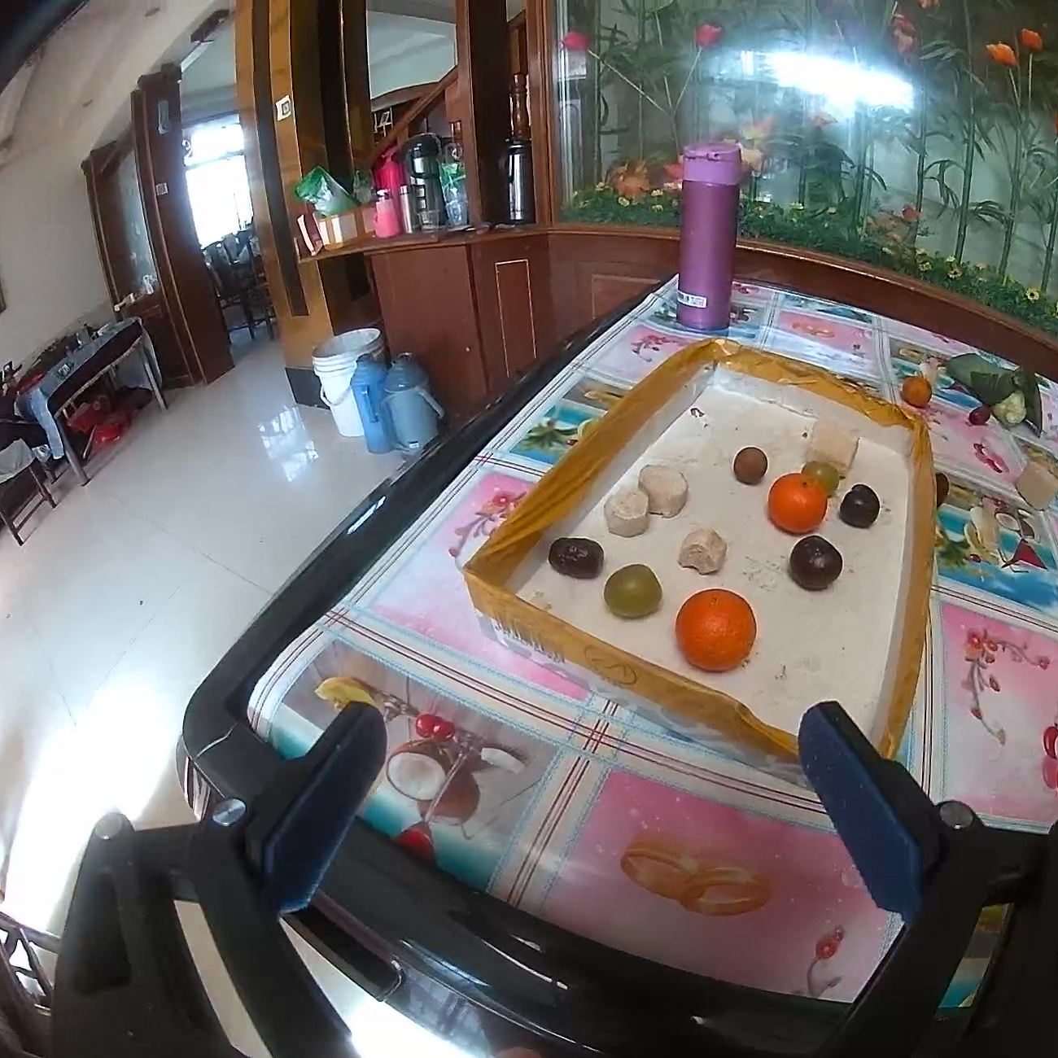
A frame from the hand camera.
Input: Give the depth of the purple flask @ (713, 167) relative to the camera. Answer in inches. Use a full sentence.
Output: The purple flask @ (713, 167) sits 14.8 in from the camera.
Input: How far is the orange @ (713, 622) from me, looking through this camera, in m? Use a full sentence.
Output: The estimated depth of the orange @ (713, 622) from the camera is 0.198 m.
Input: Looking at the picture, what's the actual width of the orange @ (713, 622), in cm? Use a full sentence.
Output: The physical width of the orange @ (713, 622) comes out to 3.4 cm.
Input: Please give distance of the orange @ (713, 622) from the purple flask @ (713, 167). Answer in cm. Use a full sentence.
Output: The 3D distance between the orange @ (713, 622) and the purple flask @ (713, 167) comes to 46.4 cm.
